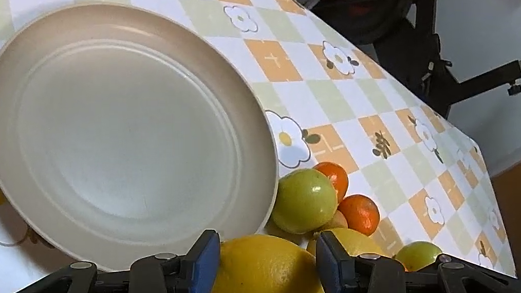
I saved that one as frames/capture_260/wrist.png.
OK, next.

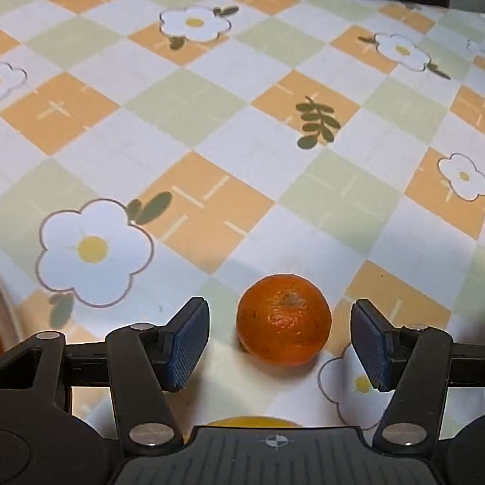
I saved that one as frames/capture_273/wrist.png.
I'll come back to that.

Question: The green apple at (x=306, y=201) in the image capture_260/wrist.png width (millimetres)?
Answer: ~43 mm

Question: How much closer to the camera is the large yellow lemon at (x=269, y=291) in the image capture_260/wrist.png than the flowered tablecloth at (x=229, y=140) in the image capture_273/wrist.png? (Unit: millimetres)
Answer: 98 mm

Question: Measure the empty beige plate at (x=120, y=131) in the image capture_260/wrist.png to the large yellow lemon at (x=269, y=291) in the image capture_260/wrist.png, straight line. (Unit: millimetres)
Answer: ~146 mm

